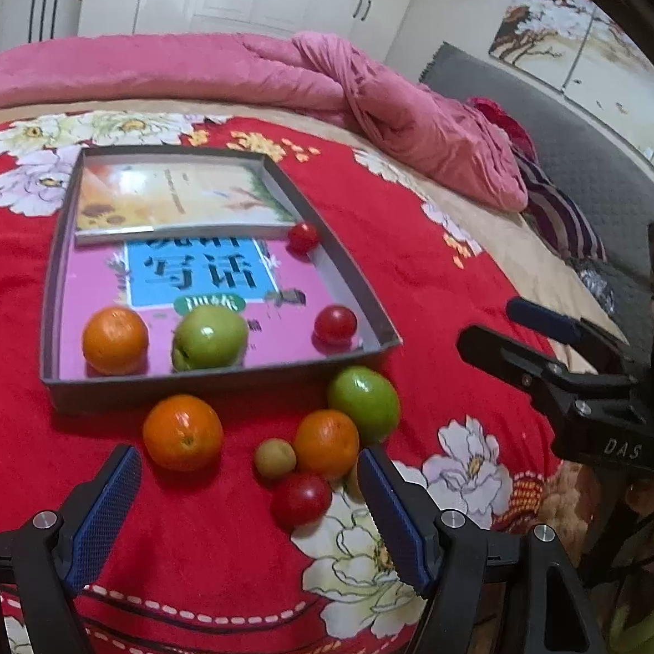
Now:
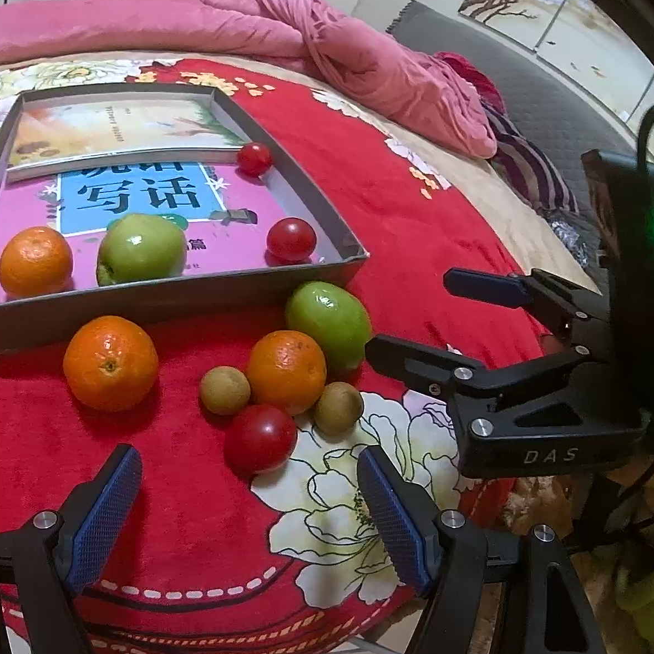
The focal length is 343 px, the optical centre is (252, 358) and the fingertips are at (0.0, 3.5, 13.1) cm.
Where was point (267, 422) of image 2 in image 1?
[307, 487]
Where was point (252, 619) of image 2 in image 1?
[280, 643]
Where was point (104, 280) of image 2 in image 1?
[179, 363]
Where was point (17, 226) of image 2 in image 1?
[93, 298]
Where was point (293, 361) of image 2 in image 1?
[332, 438]
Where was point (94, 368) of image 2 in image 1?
[174, 441]
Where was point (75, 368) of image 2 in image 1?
[156, 439]
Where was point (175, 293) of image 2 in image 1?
[238, 378]
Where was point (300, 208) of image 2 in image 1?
[344, 289]
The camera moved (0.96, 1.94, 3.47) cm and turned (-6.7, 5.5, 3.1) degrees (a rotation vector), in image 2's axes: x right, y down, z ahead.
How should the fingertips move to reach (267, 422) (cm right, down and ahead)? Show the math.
Same point in image 1: (307, 487)
Lens distortion: too large to triangulate
Estimated depth ~ 14.2 cm
Right of the camera = (x - centre x) * depth / focal length = (267 - 252) * 14.2 / 343 = 0.6 cm
Down from the camera = (y - centre y) * depth / focal length = (422 - 358) * 14.2 / 343 = 2.6 cm
Offset = (right, down, depth) - fingertips = (0.6, 2.6, 14.2) - (0.0, 3.5, 13.1) = (0.6, -0.9, 1.1) cm
If I closed now, would that point be between the fingertips? maybe
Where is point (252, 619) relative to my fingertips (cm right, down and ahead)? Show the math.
Same point in image 1: (280, 643)
Lens distortion: too large to triangulate
Estimated depth ~ 12.1 cm
Right of the camera ~ 0.0 cm
Down from the camera ~ 11.7 cm
Offset = (right, down, depth) - fingertips = (0.0, 11.7, 12.1) - (0.0, 3.5, 13.1) = (0.0, 8.2, -1.0) cm
If I closed now, would that point be between the fingertips? no
